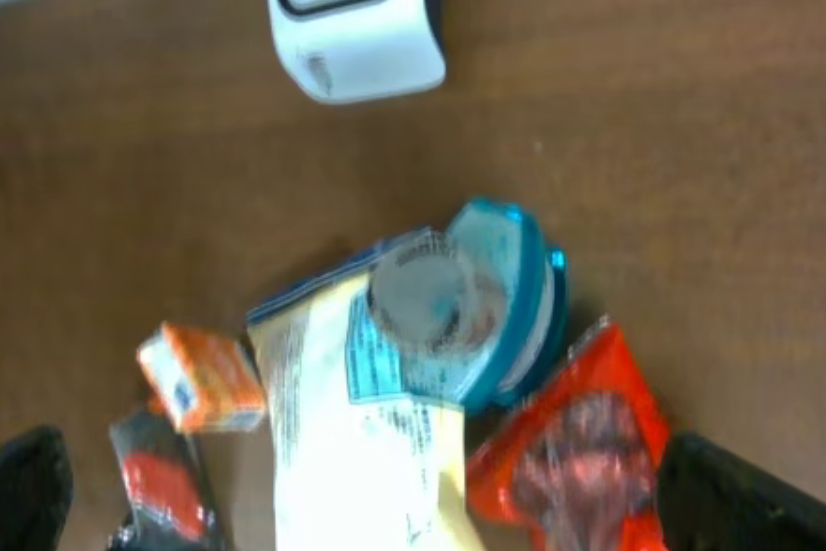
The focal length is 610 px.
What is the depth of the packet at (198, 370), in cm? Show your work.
Physical span ≈ 6.6 cm
Opposite edges: (171, 325), (233, 430)
Apparent span = √((233 - 171)² + (430 - 325)²) = 122 px
Depth = focal length × physical span / apparent span = 610 × 6.6 / 122 = 33.0 cm
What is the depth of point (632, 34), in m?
0.319
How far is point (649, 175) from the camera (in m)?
0.303
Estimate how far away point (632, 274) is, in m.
0.298
